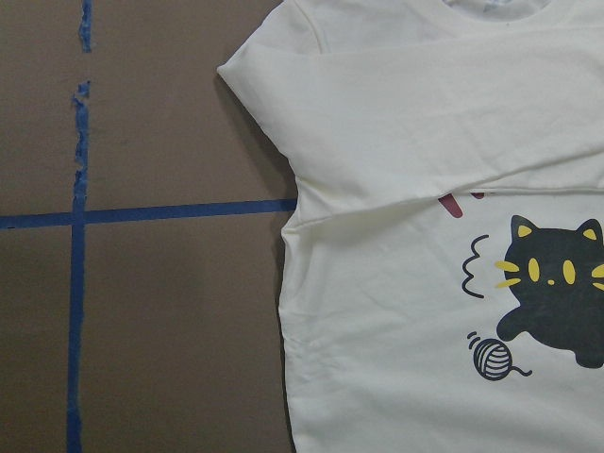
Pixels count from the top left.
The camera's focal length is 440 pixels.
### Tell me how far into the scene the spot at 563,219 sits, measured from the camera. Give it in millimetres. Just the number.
371

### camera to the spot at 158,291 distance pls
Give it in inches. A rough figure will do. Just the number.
13

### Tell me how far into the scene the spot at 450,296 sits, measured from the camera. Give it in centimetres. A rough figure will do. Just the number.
34

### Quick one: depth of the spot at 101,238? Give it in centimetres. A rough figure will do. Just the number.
33

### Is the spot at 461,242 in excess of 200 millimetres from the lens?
yes

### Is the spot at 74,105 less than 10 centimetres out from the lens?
no

